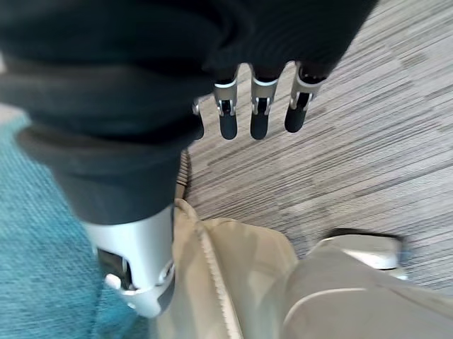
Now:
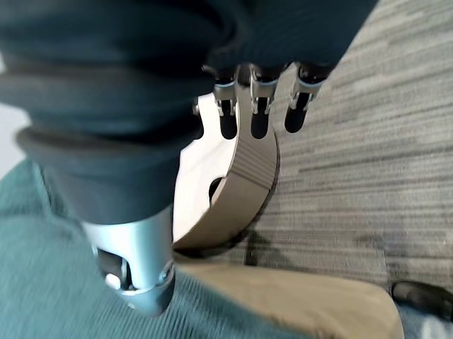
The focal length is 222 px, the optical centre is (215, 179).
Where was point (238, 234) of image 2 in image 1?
hidden
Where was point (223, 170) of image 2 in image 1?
hidden
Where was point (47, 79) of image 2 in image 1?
on the gripper
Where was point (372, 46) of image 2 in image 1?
hidden
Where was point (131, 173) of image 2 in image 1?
on the gripper
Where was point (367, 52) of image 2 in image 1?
hidden
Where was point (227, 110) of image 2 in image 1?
on the gripper
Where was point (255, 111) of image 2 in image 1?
on the gripper
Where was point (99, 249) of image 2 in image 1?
on the gripper
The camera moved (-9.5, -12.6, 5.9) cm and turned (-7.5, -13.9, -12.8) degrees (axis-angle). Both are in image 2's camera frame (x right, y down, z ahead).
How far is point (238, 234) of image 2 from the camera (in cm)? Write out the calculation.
In image 1: hidden, so can't triangulate
Depth by eye: about 72.3 cm
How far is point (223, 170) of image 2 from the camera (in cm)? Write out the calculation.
In image 1: hidden, so can't triangulate
Depth by eye: about 47.1 cm
